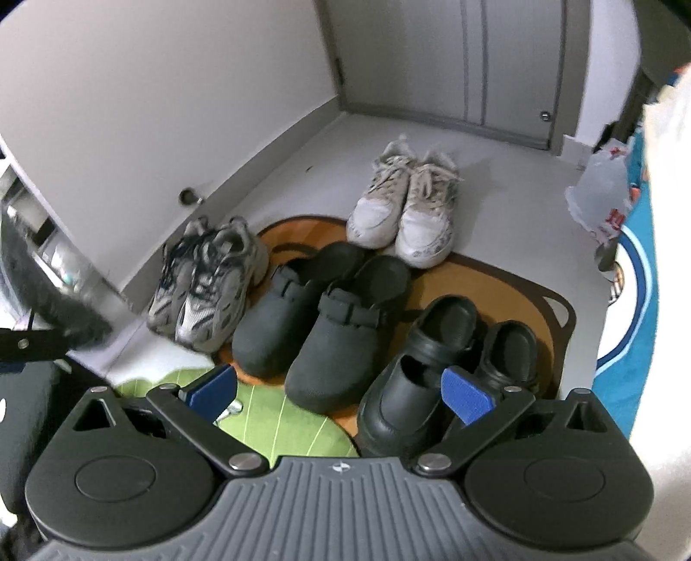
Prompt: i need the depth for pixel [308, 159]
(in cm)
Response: Around 84.8 cm.

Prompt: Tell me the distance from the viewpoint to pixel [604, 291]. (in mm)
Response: Around 466 mm.

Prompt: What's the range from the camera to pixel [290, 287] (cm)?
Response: Around 46.5 cm.

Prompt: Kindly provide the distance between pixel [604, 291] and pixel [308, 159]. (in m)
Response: Around 0.806 m.

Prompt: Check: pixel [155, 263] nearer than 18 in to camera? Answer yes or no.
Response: No.

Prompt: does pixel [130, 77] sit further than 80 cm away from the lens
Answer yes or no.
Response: No.

